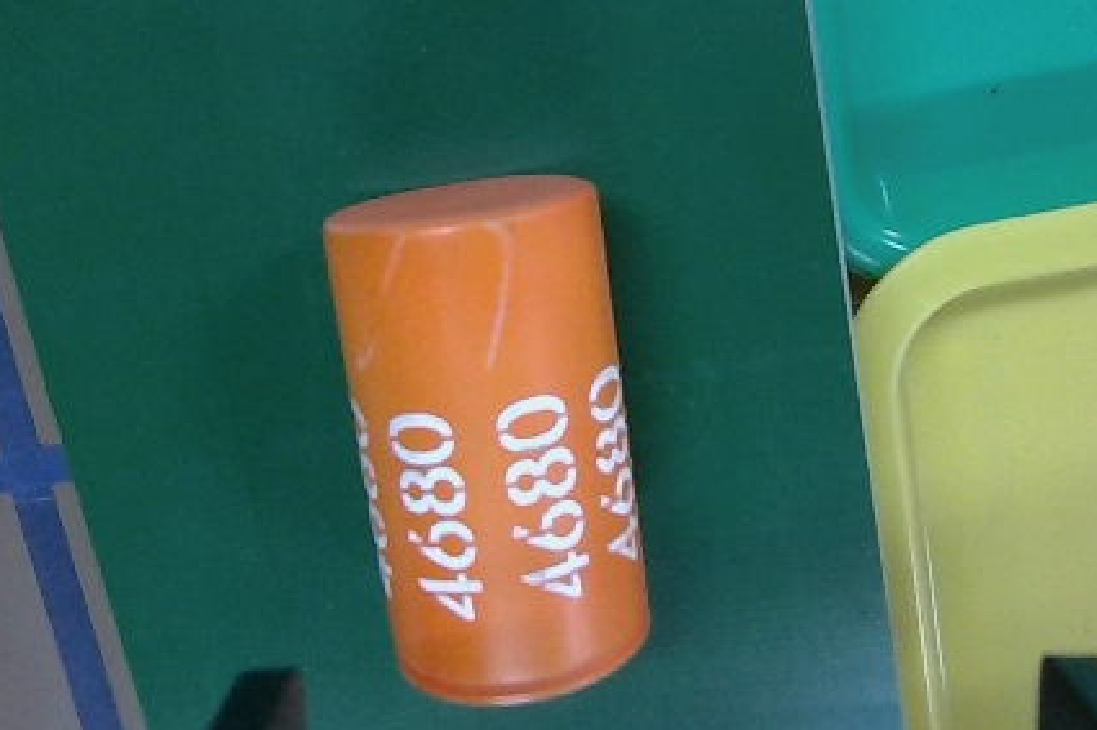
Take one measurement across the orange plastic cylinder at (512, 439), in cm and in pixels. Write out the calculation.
Real size ≈ 4.4 cm
Endpoints: (361, 461), (624, 423)
Size in pixels = √((624 − 361)² + (461 − 423)²) = 266 px
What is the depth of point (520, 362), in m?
0.18
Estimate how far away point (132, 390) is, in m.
0.22
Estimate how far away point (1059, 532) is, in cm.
31.5
